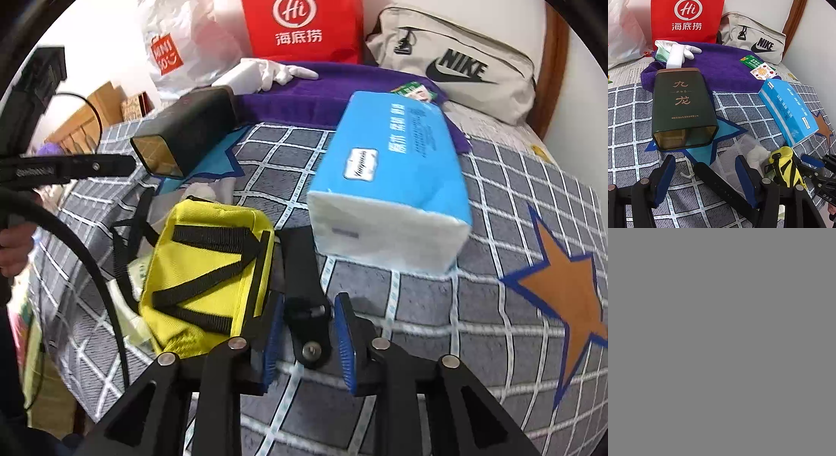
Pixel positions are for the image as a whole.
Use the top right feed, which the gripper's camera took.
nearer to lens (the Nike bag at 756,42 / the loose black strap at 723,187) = the loose black strap
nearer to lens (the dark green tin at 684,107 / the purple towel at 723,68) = the dark green tin
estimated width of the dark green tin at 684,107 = 8 cm
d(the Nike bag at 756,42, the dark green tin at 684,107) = 43 cm
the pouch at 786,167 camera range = 16 cm
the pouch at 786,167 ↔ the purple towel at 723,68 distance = 29 cm
